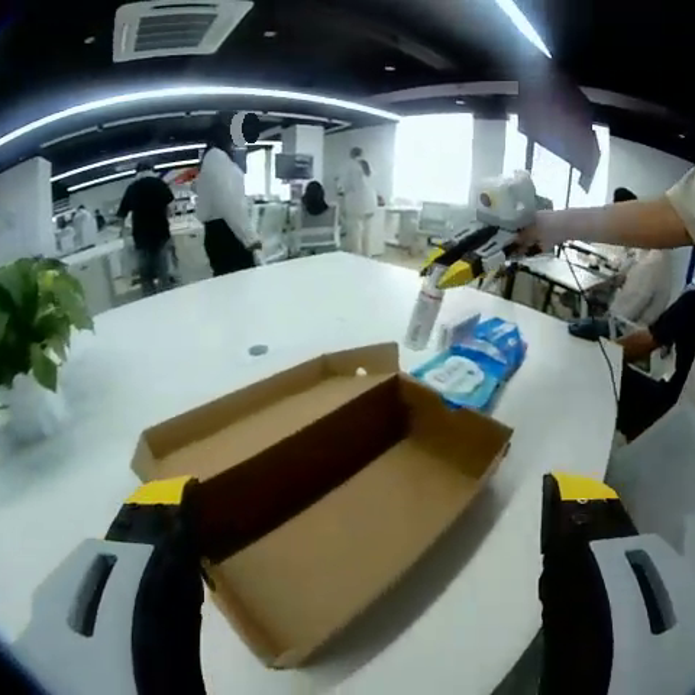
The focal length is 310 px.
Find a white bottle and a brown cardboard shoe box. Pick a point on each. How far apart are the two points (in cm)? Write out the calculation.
White bottle: pixel (429, 300), depth ~ 38.4 cm
Brown cardboard shoe box: pixel (336, 469), depth ~ 32.3 cm
Offset in the image plane ~ 22.7 cm
Depth offset = 38.4 - 32.3 = 6.1 cm
Total distance = sqrt(offset in the image plane**2 + depth offset**2) = sqrt(22.7**2 + 6.1**2) = 23.5 cm
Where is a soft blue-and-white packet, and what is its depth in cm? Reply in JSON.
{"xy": [468, 372], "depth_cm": 45.6}
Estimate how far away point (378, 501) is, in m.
0.297
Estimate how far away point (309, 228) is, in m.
3.140
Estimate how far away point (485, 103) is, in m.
3.512
